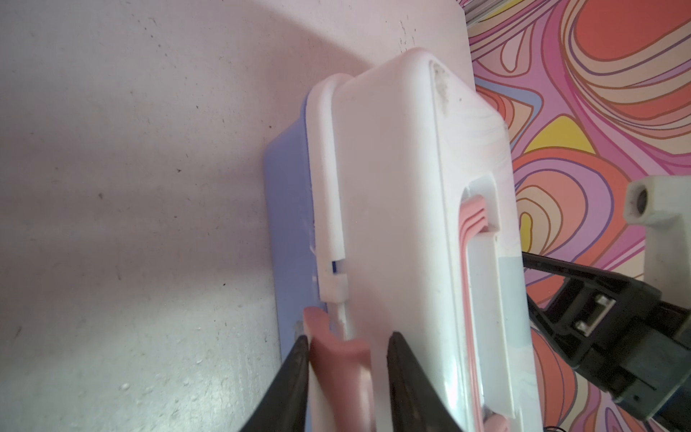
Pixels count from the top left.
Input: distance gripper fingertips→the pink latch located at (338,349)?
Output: approx 0.012 m
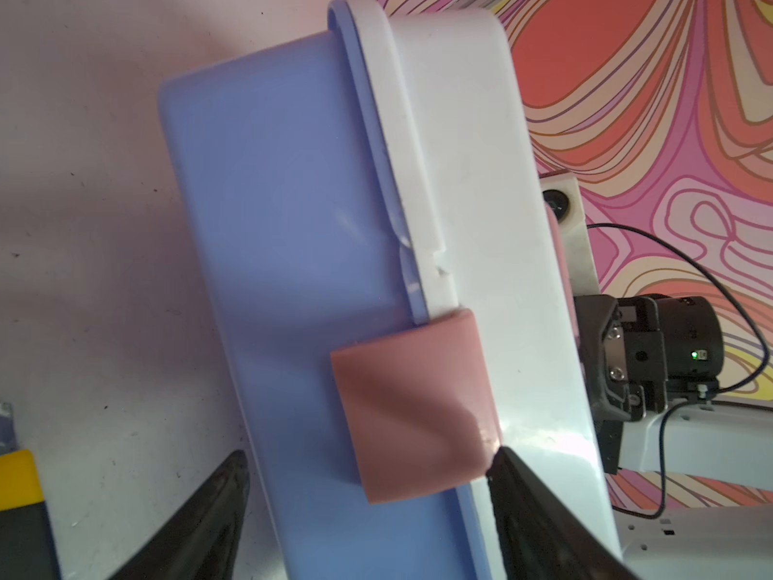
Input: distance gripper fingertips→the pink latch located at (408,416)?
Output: approx 0.020 m
